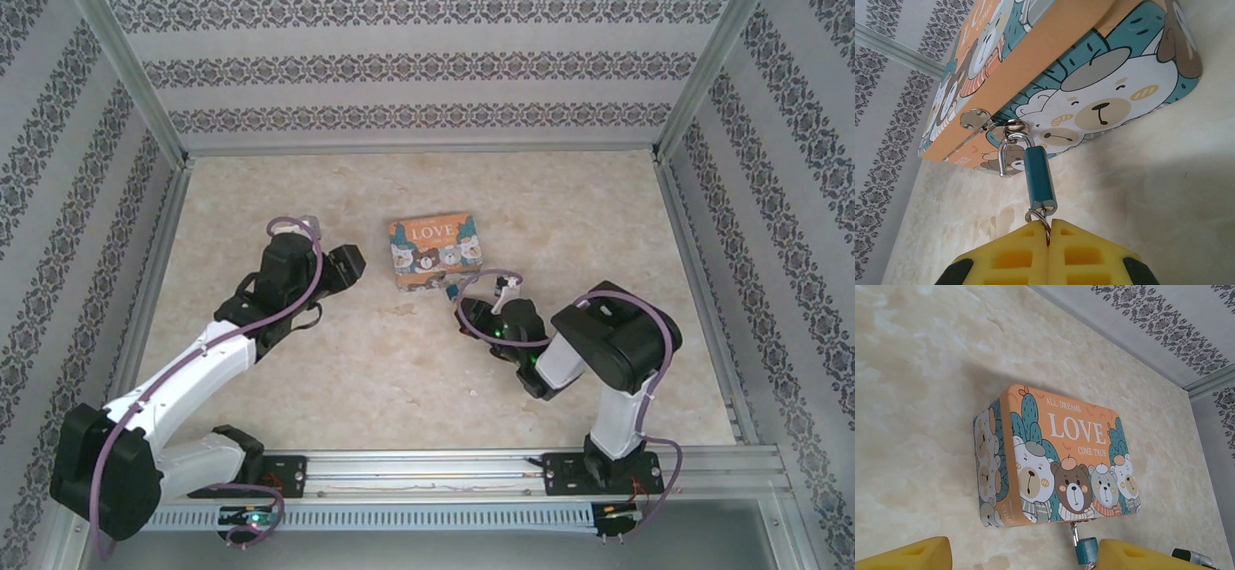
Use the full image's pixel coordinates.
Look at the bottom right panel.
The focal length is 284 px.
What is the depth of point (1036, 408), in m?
0.273
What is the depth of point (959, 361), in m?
0.329
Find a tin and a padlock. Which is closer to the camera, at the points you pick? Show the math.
Tin: at (1056, 454), depth: about 26.9 cm
Padlock: at (1087, 550), depth: about 30.5 cm
Depths: 26.9 < 30.5
Closer: tin
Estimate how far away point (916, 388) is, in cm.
28.5
